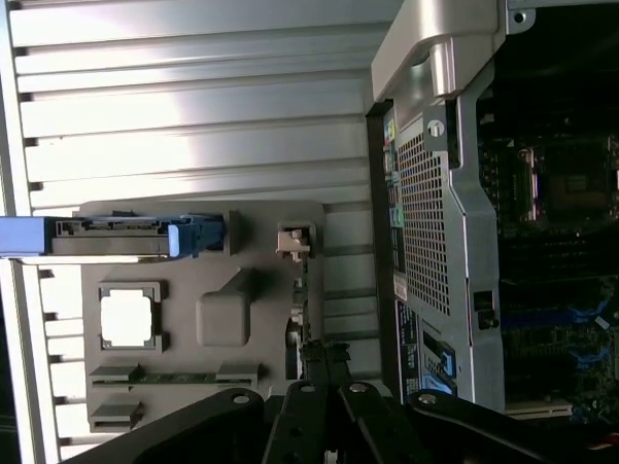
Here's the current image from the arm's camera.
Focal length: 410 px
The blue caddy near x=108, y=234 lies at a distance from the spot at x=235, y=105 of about 19 centimetres.
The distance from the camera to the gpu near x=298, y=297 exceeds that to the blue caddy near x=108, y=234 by 8 centimetres.
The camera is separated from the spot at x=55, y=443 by 37 centimetres.
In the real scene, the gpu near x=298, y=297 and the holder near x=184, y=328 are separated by 13 centimetres, point to point.
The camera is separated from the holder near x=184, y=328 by 36 centimetres.
